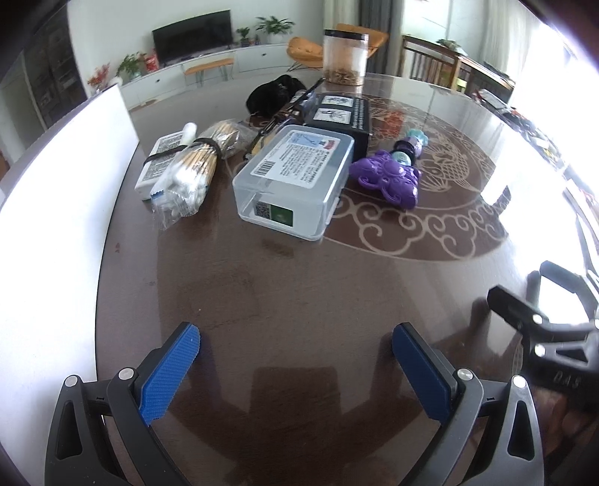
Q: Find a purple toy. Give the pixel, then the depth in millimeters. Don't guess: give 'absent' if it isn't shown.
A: column 389, row 176, 155 millimetres
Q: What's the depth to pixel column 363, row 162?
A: roughly 159 millimetres
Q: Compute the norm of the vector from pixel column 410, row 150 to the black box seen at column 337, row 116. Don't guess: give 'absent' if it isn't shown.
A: roughly 74 millimetres
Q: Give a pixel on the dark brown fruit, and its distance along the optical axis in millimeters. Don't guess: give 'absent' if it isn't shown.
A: absent
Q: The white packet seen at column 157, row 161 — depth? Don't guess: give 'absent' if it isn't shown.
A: roughly 178 millimetres
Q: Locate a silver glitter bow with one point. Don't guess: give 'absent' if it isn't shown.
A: absent
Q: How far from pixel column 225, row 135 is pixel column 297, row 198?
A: roughly 120 millimetres
